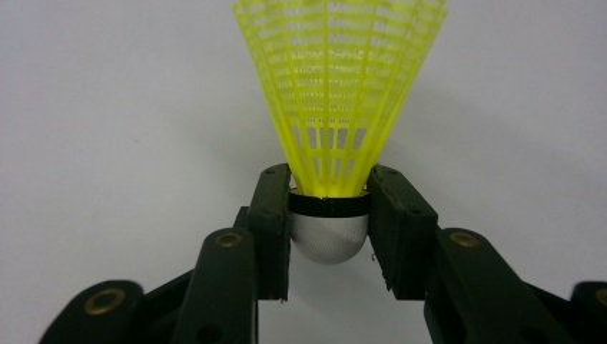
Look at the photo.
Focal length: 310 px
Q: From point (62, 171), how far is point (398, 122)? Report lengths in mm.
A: 164 mm
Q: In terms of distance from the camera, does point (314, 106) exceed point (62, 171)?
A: No
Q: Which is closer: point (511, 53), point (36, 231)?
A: Point (36, 231)
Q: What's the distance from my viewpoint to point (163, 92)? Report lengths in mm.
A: 155 mm
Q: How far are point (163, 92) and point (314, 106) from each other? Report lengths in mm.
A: 115 mm
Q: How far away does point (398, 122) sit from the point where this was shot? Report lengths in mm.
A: 156 mm
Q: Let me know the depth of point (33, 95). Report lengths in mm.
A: 153 mm
